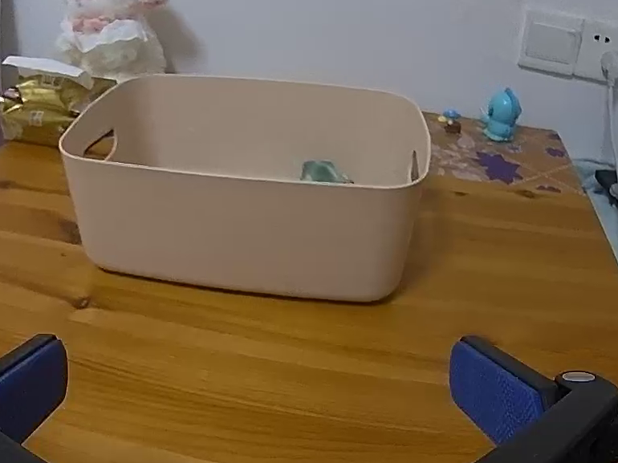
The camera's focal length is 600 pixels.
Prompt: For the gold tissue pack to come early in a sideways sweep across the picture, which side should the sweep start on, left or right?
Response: left

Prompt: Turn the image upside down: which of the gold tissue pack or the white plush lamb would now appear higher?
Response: the gold tissue pack

